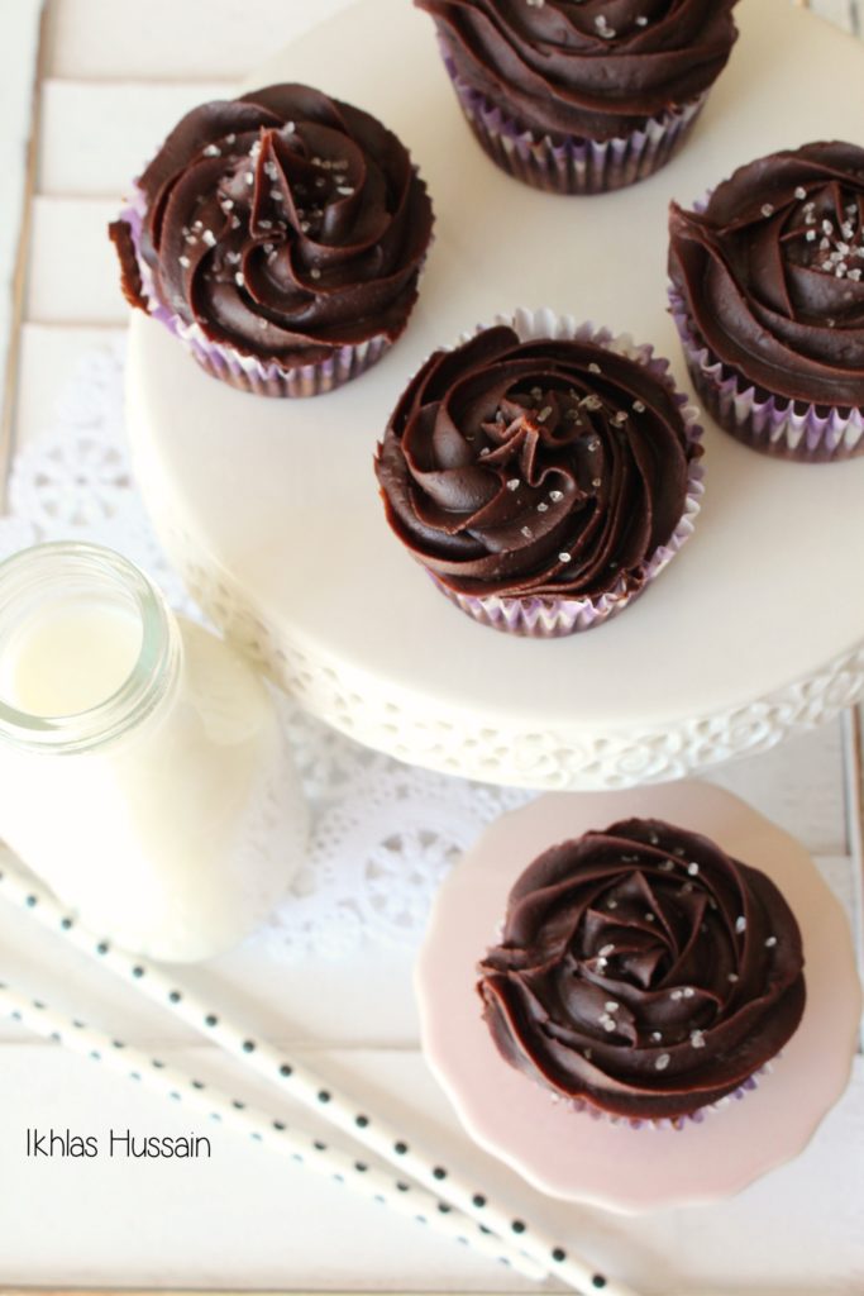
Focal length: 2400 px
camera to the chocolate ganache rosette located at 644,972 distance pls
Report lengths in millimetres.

522 mm

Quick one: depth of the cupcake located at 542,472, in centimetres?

49.2 cm

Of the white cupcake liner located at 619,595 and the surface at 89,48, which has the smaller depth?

the white cupcake liner located at 619,595

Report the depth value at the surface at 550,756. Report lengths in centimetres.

51.8 cm

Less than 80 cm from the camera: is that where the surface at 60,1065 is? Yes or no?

yes

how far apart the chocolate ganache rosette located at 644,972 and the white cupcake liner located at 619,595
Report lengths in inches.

3.4 in

